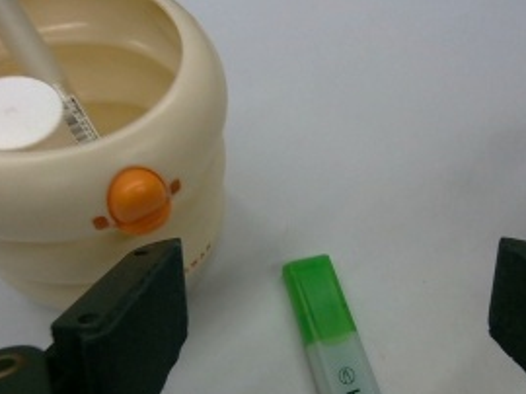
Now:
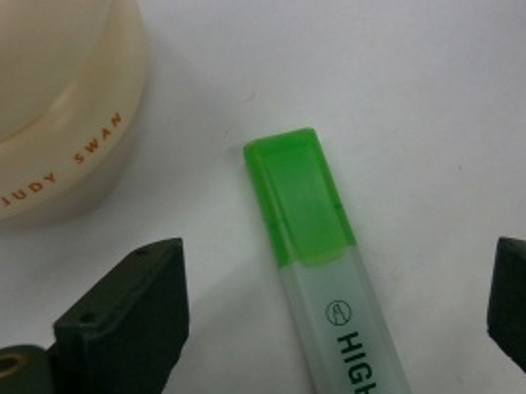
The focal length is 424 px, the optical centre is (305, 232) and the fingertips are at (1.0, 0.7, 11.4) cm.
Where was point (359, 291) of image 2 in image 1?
[359, 361]
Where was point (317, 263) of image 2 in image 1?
[332, 342]
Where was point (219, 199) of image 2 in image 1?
[267, 308]
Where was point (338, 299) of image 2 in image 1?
[346, 366]
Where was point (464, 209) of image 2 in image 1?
[428, 308]
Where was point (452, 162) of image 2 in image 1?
[420, 277]
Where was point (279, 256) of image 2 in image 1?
[306, 338]
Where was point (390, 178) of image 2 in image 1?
[378, 287]
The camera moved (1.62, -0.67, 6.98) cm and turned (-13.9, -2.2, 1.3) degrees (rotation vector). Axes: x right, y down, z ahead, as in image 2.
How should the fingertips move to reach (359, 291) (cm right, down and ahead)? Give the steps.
In image 1: (359, 361)
Lens distortion: small
With the camera's turn undone = (359, 361) rotated by (13.9, 2.2, -1.3) degrees = (375, 253)
Disparity in y = 253 − 291 = -38 px
Pixels from centre = 253 − 232 = 21 px
Depth = (focal length × move down − pixels from centre × move ahead) / disparity = (424 × (-0.67) − 21 × 6.98) / (-38) = (-284.08 − 146.58) / (-38) = -430.66 / (-38) = 11.3 cm
Right of the camera = (x − centre x) × depth / focal length = (359 − 305) × 11.3 / 424 = 1.4 cm
Down from the camera = (y − centre y) × depth / focal length = (291 − 232) × 11.3 / 424 = 1.6 cm
Offset = (right, down, depth) − fingertips = (1.4, 1.6, 11.3) − (1.0, 0.7, 11.4) = (0.4, 0.9, -0.1) cm
Between the fingers? yes
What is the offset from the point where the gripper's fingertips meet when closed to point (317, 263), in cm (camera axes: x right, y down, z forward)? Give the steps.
In image 1: (332, 342)
Lens distortion: small
With the camera's turn undone = (332, 342) rotated by (13.9, 2.2, -1.3) degrees = (349, 236)
Disparity in x = 349 − 317 = 32 px
Pixels from centre = 349 − 305 = 44 px
Depth = (focal length × move right − pixels from centre × move ahead) / disparity = (424 × 1.62 − 44 × 6.98) / 32 = (686.88 − 307.12) / 32 = 379.76 / 32 = 11.9 cm
Right of the camera = (x − centre x) × depth / focal length = (317 − 305) × 11.9 / 424 = 0.3 cm
Down from the camera = (y − centre y) × depth / focal length = (263 − 232) × 11.9 / 424 = 0.9 cm
Offset = (right, down, depth) − fingertips = (0.3, 0.9, 11.9) − (1.0, 0.7, 11.4) = (-0.7, 0.2, 0.5) cm
Between the fingers? yes
